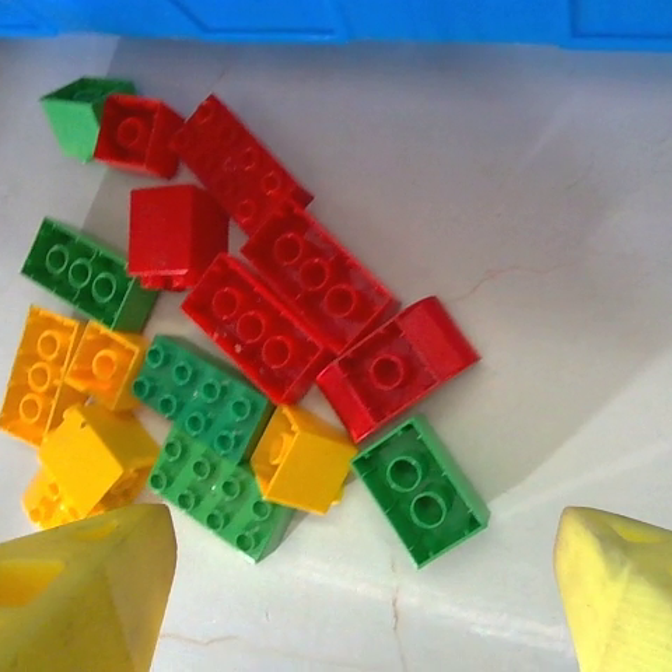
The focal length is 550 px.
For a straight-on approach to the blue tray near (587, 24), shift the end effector 8 cm right and 8 cm up.
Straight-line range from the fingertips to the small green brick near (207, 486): 16 cm.
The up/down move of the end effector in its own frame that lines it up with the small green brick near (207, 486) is 9 cm down.
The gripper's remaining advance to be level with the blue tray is 15 cm.
